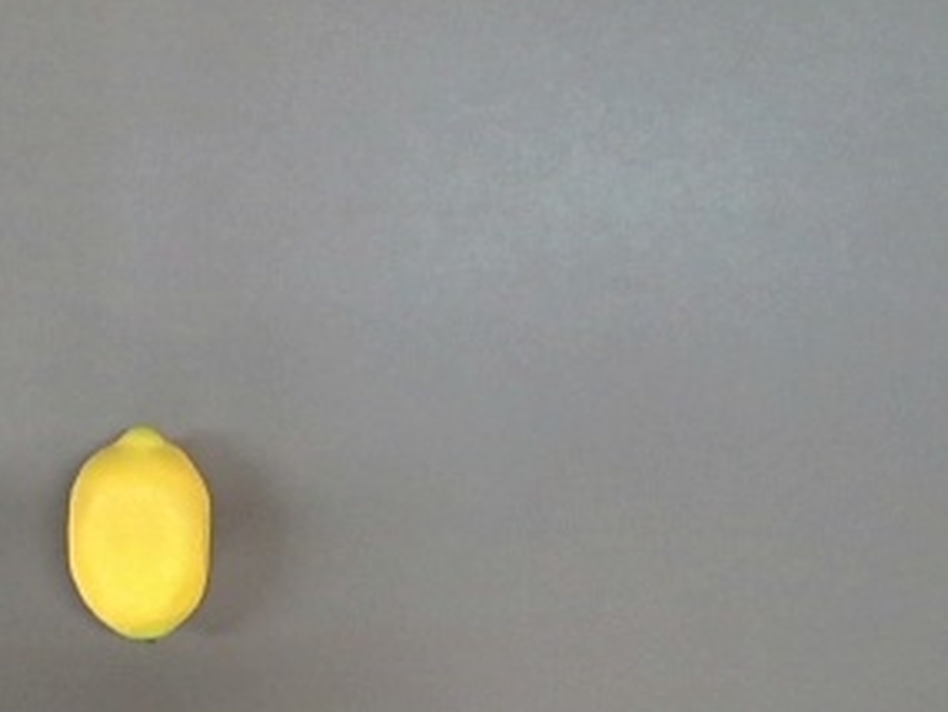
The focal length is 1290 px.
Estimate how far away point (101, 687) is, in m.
0.60
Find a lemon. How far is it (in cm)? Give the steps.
Position in the image: (141, 507)
Edges: (138, 427), (138, 637)
Size in the image = 637 - 427 = 210 px
Physical size: about 8.9 cm
Distance from the camera = focal length * physical size / size in the image = 1290 * 8.9 / 210 = 54.7 cm
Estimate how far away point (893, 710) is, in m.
0.59
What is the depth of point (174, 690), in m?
0.60
